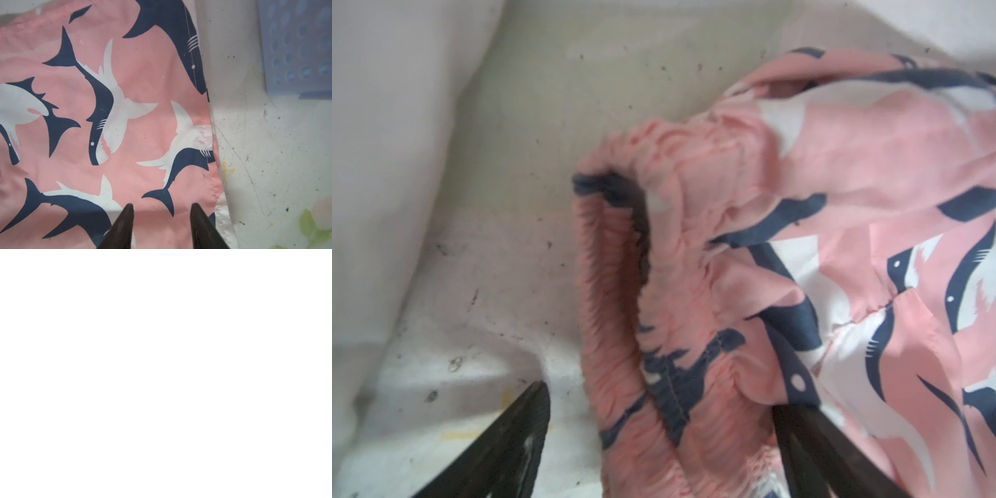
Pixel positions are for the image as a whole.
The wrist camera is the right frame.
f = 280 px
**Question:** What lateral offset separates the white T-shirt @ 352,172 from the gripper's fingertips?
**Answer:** Left by 6.3cm.

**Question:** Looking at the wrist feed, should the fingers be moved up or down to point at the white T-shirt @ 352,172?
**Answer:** Up.

